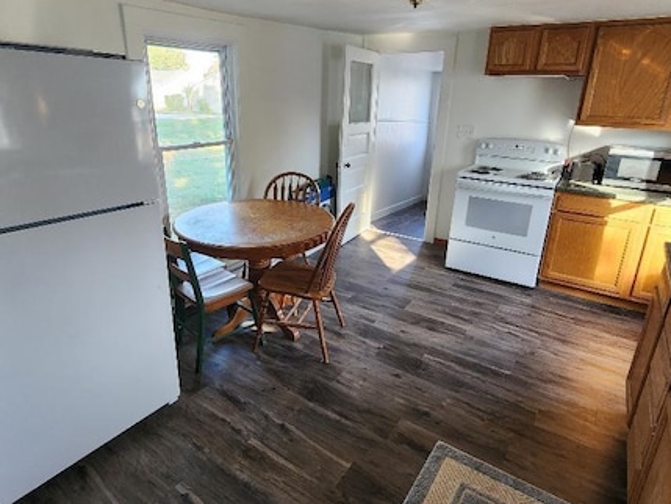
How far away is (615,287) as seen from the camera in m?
3.25

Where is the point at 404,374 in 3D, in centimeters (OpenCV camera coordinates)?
(40, 71, 244)

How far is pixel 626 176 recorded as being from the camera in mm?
3155

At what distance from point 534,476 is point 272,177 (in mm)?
2791

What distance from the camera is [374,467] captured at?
1.85 metres

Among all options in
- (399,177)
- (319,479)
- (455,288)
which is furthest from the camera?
(399,177)

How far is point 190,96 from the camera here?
9.35ft

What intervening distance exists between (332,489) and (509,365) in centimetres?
138

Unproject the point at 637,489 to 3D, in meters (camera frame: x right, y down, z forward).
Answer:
(1.06, 0.83, 1.50)

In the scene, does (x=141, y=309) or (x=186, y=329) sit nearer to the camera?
(x=141, y=309)

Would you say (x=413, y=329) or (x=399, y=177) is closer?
(x=413, y=329)

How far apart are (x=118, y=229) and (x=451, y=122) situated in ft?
11.1

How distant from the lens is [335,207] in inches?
168

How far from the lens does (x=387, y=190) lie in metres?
5.41

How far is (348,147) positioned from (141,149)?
266cm

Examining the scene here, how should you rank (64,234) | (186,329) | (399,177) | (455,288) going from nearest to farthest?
1. (64,234)
2. (186,329)
3. (455,288)
4. (399,177)

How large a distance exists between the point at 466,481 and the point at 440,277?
82.1 inches

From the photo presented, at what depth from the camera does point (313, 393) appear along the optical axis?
2.26 metres

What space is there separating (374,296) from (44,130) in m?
2.49

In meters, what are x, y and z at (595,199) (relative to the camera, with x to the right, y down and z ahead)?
(1.96, -0.41, 3.11)

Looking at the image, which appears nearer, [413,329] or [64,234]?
[64,234]

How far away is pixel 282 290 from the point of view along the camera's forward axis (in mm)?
2456

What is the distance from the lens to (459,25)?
339cm
